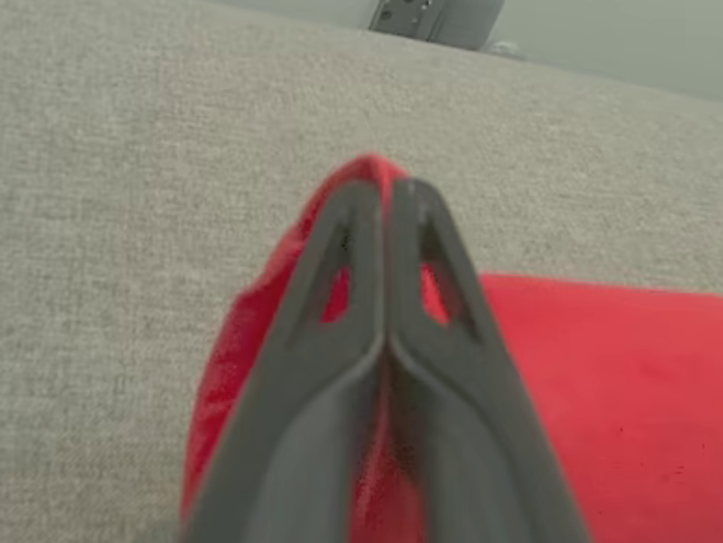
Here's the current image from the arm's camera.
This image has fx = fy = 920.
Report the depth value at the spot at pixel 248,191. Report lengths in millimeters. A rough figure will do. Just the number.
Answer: 243
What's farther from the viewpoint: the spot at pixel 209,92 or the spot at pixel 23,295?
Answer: spot at pixel 209,92
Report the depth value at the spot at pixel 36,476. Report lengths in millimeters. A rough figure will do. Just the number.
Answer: 176
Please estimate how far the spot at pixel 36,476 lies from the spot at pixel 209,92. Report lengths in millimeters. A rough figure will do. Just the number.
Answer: 132
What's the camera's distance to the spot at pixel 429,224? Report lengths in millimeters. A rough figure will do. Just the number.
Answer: 93
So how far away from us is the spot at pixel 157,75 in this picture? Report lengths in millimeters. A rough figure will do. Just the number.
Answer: 268
